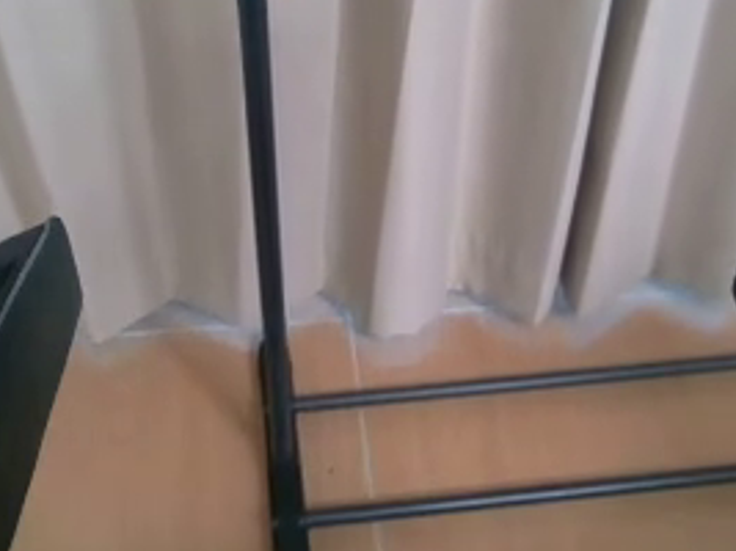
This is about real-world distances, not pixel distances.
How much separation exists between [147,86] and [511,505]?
61.0 cm

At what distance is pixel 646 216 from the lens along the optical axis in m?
1.125

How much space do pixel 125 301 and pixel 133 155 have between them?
0.697ft

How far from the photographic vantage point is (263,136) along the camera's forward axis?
74.7 centimetres

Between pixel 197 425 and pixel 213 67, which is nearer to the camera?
pixel 213 67

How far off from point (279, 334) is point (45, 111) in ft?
1.172

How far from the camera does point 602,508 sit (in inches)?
38.87

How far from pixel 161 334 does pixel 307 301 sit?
203 mm

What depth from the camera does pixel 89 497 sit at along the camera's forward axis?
39.55 inches

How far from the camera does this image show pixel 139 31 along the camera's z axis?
954 mm

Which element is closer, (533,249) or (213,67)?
(213,67)

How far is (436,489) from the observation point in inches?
39.67

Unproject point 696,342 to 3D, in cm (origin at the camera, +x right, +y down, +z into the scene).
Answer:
(43.0, 8.8, 119.3)

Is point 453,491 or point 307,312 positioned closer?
point 453,491

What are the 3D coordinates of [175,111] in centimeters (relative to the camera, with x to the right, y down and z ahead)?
(-21.5, -18.4, 100.3)

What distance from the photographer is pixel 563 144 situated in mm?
999

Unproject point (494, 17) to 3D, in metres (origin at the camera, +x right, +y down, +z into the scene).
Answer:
(0.133, -0.274, 0.960)

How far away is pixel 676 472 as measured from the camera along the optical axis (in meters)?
1.012

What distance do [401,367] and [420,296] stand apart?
0.096m

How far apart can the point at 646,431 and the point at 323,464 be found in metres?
0.381

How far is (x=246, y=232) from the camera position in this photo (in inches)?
42.35
